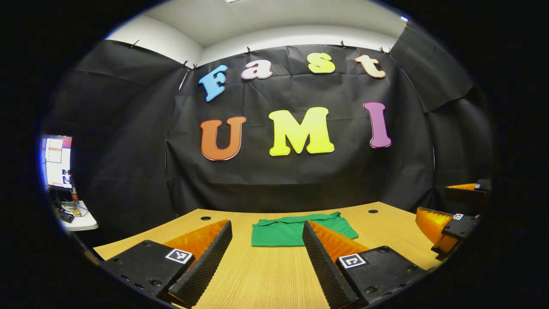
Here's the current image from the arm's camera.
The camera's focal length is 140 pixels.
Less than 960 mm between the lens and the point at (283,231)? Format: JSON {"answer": true}
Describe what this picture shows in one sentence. A fisheye view shows black and orange gripper fingers over a wooden table with a green cloth item on it, in front of a black curtain with colourful letters spelling "Fast UMI".
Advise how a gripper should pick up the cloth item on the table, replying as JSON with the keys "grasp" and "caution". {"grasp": "Pinch a fold or an edge of the fabric between the fingers and lift slowly", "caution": "Avoid pressing the fingertips hard into the tabletop"}
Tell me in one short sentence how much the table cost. The photo doesn't show what the table cost, so I can't tell.
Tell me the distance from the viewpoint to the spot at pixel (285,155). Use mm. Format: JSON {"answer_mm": 708}
